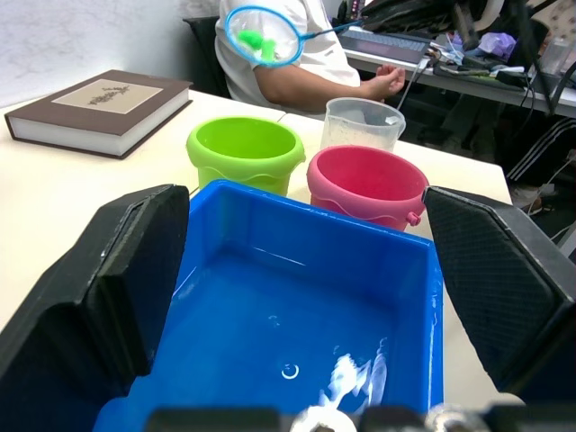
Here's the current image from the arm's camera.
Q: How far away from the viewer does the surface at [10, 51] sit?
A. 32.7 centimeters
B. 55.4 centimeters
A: B.
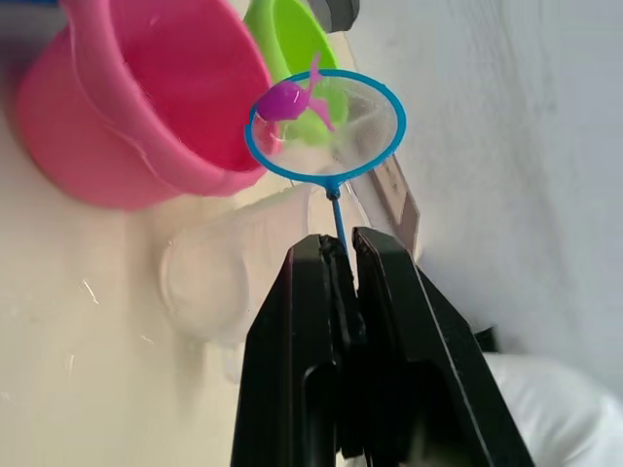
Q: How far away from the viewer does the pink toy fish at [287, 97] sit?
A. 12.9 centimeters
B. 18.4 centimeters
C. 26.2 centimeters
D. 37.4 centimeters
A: B.
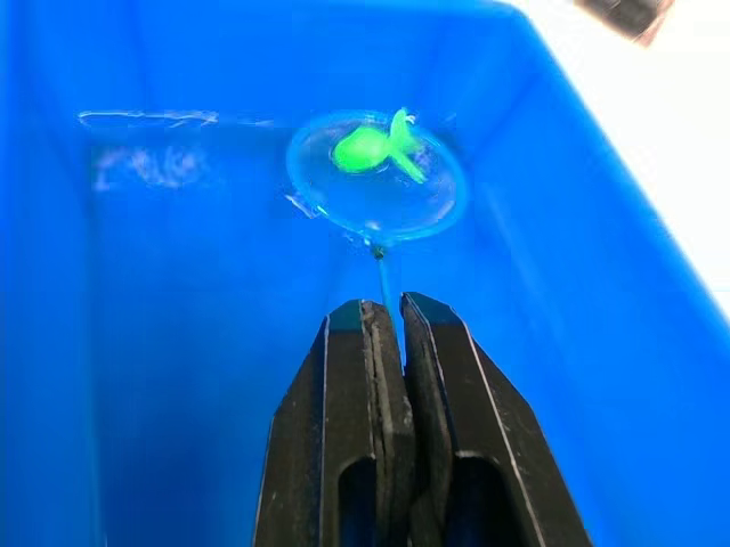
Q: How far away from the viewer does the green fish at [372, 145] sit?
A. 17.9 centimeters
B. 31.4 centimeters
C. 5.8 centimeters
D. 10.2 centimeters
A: A.
